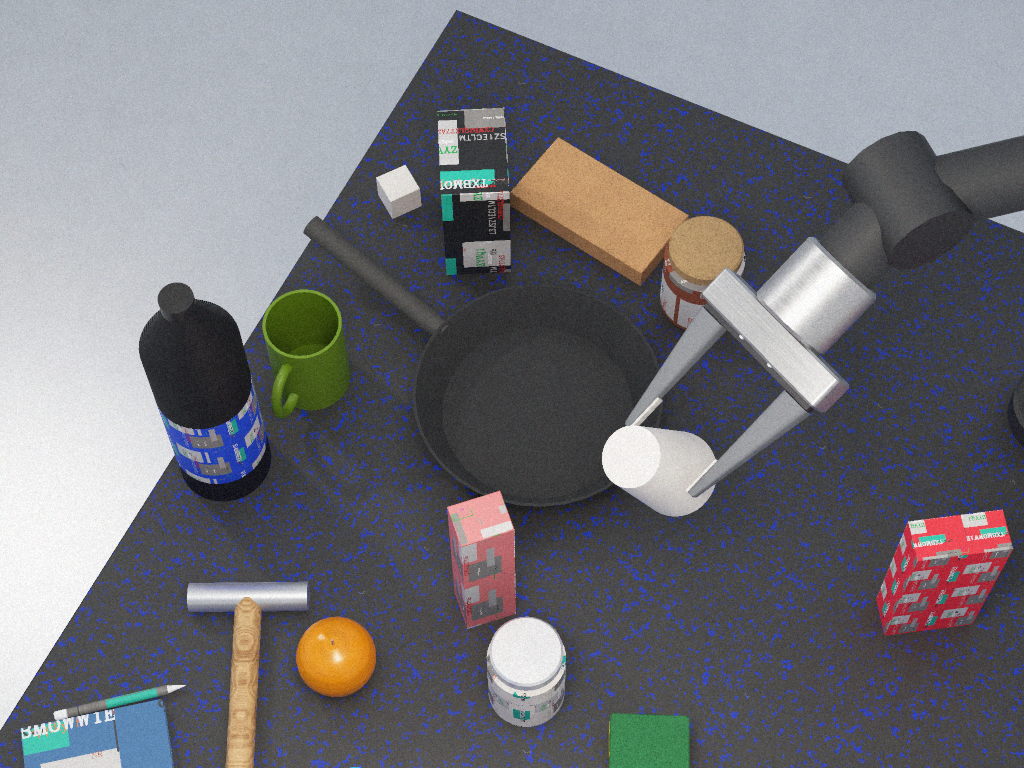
1. what is distance between the cube located at (x=398, y=191) and the jar located at (x=526, y=671)
Give it in feet.
1.8 feet.
2. At what distance from the camera does the pen located at (x=115, y=701) appear (feet)?
6.0 feet.
3. Tell me how much more distant the cube located at (x=398, y=191) is than the jar located at (x=526, y=671). Give it in feet.
1.0 feet.
